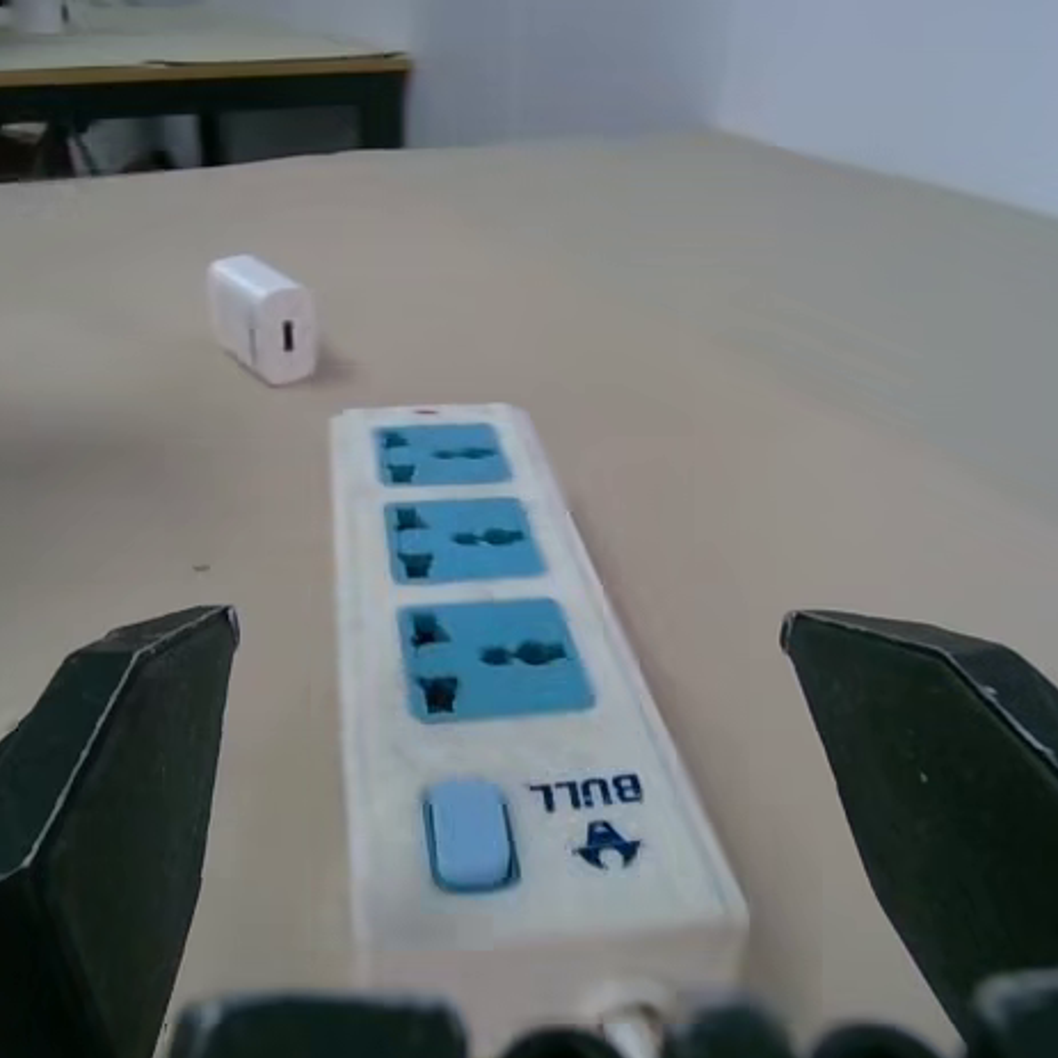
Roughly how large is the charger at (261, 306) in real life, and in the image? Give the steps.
Real size ≈ 5.3 cm
Edge pixels: (252, 256), (277, 384)
Apparent size = √((277 − 252)² + (384 − 256)²) = 130 px
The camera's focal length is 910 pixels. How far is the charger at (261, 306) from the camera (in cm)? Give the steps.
Distance from the camera = focal length × real size / apparent size = 910 × 5.3 / 130 = 37.1 cm
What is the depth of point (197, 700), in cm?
8.9
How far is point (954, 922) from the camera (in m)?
0.074
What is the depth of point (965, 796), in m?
0.072
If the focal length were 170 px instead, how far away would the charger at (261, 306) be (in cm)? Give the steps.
Distance from the camera = focal length × real size / apparent size = 170 × 5.3 / 130 = 6.9 cm
